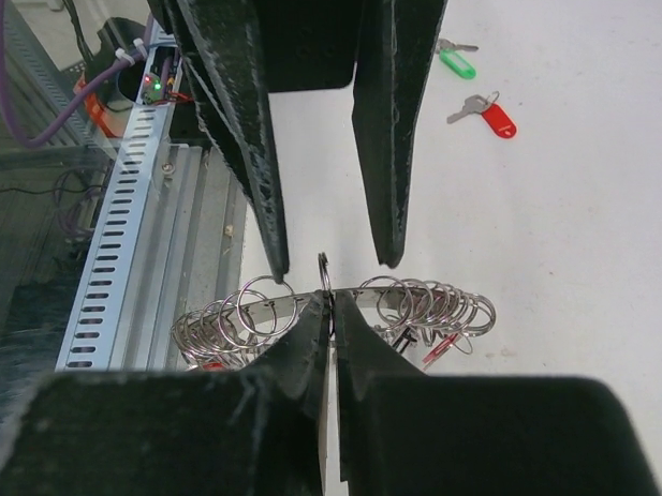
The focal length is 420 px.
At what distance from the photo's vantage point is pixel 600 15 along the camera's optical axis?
49.9 cm

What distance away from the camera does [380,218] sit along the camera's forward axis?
0.129 m

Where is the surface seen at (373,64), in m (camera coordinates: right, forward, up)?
(0.012, 0.120, 0.053)

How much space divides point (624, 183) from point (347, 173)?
10.17 inches

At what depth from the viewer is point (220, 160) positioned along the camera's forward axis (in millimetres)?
394

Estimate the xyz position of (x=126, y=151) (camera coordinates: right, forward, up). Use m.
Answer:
(-0.195, 0.399, 0.092)

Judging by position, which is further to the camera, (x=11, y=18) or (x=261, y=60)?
(x=11, y=18)

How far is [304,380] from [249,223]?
29.7 cm

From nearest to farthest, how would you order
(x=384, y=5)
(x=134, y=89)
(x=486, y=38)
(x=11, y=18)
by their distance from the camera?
(x=384, y=5) < (x=134, y=89) < (x=486, y=38) < (x=11, y=18)

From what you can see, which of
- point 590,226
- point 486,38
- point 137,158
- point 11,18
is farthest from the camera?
point 11,18

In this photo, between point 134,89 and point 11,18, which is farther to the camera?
point 11,18

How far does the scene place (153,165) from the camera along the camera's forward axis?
389 mm

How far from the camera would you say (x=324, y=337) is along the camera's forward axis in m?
0.102

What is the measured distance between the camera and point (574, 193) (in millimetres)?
375

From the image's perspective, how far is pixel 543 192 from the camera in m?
0.375

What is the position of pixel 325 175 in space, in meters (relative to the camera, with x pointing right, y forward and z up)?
(-0.005, 0.383, 0.067)

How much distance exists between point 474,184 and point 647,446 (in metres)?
0.233

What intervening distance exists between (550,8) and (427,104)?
240 mm

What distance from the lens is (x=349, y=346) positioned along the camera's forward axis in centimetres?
9.3

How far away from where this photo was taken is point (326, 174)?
0.384 meters

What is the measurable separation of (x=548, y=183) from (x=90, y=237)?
16.87 inches

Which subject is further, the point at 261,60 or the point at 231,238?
the point at 231,238

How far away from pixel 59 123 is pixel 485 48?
0.444 meters
